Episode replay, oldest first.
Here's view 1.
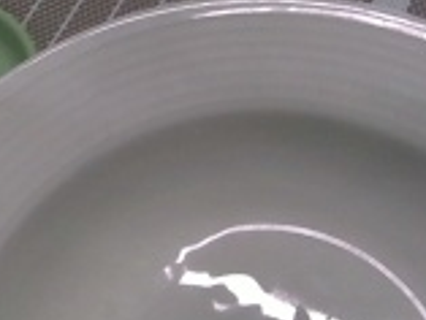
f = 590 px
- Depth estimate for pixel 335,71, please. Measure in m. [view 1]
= 0.160
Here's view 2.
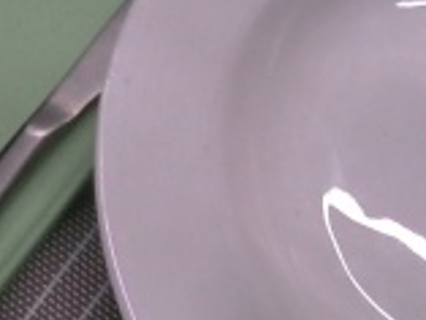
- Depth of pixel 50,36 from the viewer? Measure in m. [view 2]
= 0.190
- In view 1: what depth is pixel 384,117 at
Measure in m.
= 0.159
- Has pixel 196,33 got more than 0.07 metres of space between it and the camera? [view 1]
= Yes
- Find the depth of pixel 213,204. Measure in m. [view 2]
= 0.149
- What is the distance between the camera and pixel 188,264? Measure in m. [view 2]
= 0.142
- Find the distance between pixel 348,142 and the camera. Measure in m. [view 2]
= 0.173
